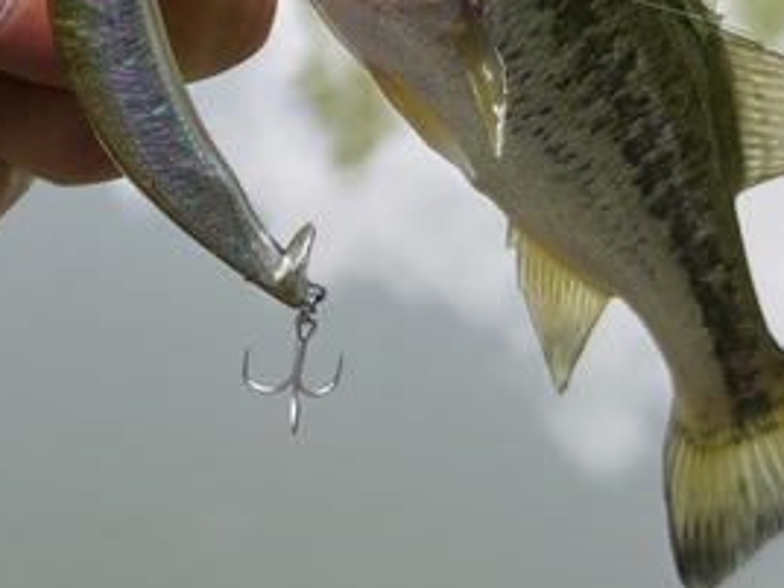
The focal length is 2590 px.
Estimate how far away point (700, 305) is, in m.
0.46
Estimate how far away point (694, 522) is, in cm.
47.9
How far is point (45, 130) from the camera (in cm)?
45.8
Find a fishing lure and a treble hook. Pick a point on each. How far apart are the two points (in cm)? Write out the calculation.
Fishing lure: at (136, 24), depth: about 33.6 cm
Treble hook: at (296, 361), depth: about 35.6 cm
Difference across the image: about 5.0 cm
Depth difference = 35.6 - 33.6 = 2.0 cm
Total distance = sqrt(difference across the image^2 + depth difference^2) = sqrt(5.0^2 + 2.0^2) = 5.4 cm
